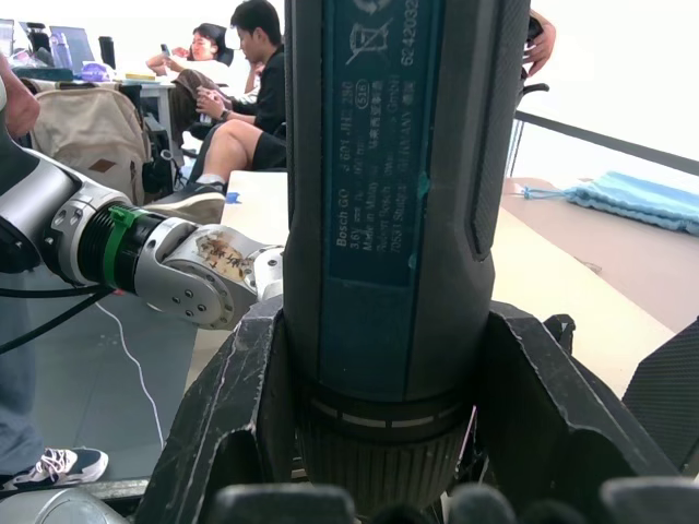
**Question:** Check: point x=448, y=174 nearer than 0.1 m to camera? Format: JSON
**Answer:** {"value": true}

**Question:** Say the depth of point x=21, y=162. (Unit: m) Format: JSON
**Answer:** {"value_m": 0.262}

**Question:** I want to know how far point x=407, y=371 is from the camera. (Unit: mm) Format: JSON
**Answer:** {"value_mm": 70}

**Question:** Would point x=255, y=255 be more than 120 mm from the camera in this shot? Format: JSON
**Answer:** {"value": true}

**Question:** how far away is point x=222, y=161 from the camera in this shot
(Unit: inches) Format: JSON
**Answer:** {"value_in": 51.2}

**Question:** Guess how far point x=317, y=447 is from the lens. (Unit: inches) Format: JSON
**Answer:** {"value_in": 3.3}

